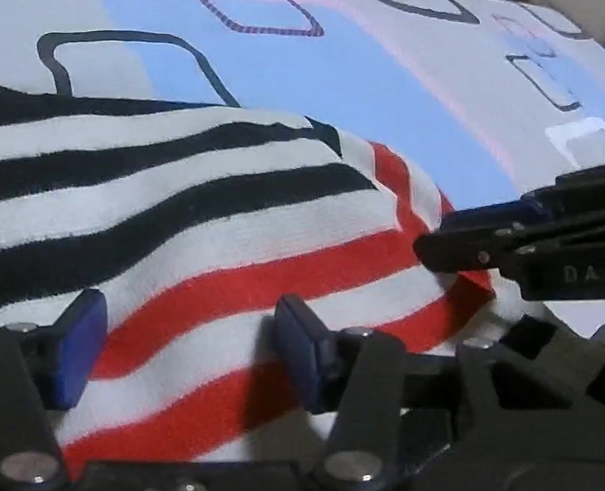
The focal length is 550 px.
Distance from camera to the point at x=448, y=43: does it exceed 40 cm? Yes or no? Answer: yes
The point at x=28, y=80 — depth (centimeters)? Number only. Answer: 25.5
Give me the range from the camera to the point at x=155, y=31. Use centimeters. Number only. Answer: 35.0
Work out how far the point at x=601, y=250 is from the camera's viewpoint. Use centimeters. Number only. Answer: 16.3
In three-dimensional space, how far apart are the point at x=448, y=43 and the point at x=597, y=29 (centimeters)? Number only. Answer: 181.5
The point at x=597, y=29 vs the point at x=34, y=0, which is nearer the lens? Answer: point at x=34, y=0
